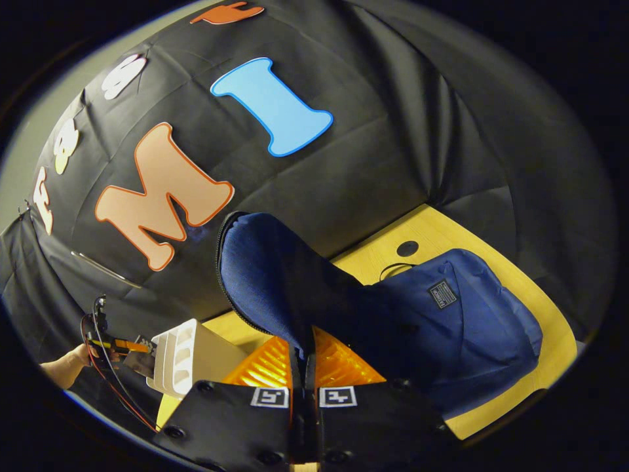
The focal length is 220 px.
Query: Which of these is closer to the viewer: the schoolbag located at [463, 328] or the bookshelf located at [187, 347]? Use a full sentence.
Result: Of the bookshelf located at [187, 347] and the schoolbag located at [463, 328], the one nearer the lens is the schoolbag.
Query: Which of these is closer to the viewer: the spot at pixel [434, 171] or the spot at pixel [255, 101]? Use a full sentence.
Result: Of the spot at pixel [255, 101] and the spot at pixel [434, 171], the one nearer the lens is the spot at pixel [255, 101].
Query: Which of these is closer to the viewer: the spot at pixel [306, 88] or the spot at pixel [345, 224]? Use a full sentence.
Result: Of the spot at pixel [345, 224] and the spot at pixel [306, 88], the one nearer the lens is the spot at pixel [306, 88].
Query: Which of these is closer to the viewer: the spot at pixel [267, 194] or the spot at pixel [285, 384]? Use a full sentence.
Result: Of the spot at pixel [285, 384] and the spot at pixel [267, 194], the one nearer the lens is the spot at pixel [285, 384].
